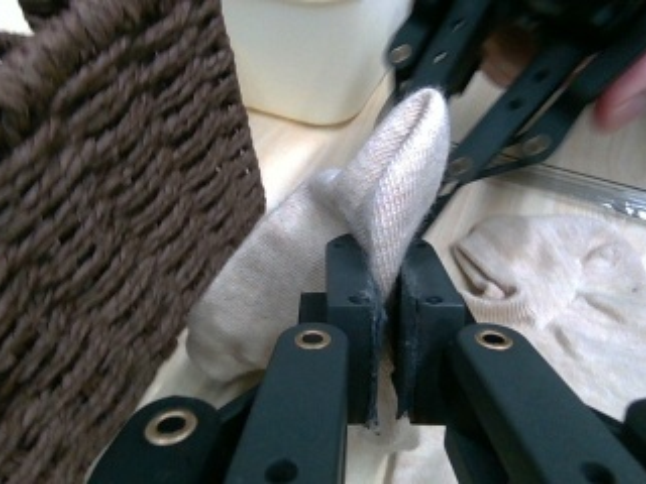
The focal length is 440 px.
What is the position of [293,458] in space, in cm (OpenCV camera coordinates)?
(-0.3, 2.5, 5.1)

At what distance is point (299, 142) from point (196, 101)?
0.353ft

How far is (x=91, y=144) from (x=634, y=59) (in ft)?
0.456

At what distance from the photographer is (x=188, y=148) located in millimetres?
150

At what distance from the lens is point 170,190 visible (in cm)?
14.8

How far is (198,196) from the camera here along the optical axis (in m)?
0.166

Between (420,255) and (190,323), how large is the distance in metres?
0.090

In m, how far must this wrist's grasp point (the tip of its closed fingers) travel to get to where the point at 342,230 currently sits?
0.013

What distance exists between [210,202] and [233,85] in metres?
0.045

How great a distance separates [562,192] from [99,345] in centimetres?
21.1

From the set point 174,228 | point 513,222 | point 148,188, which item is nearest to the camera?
point 148,188

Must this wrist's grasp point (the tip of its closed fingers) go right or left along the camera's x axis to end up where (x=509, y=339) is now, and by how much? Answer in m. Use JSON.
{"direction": "right", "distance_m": 0.018}

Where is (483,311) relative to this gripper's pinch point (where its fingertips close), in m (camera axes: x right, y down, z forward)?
(0.048, 0.019, 0.053)

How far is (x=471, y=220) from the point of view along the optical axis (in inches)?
8.18

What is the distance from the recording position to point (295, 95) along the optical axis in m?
0.241

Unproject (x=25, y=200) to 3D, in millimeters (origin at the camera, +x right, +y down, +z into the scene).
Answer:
(-66, -9, 99)

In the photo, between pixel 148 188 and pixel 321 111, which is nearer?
pixel 148 188

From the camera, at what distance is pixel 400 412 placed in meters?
0.084

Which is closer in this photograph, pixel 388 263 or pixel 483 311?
pixel 388 263

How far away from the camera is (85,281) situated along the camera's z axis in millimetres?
128

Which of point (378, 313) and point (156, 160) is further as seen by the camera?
point (156, 160)

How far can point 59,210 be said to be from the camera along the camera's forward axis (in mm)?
108

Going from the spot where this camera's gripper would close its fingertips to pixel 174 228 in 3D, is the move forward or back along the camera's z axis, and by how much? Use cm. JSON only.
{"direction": "forward", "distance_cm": 4.4}

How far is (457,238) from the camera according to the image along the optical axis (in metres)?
0.202

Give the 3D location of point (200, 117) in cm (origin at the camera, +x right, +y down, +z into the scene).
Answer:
(-4.1, -4.2, 15.0)

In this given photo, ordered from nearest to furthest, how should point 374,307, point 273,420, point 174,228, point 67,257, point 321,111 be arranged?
point 273,420 → point 374,307 → point 67,257 → point 174,228 → point 321,111

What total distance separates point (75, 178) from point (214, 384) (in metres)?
0.094
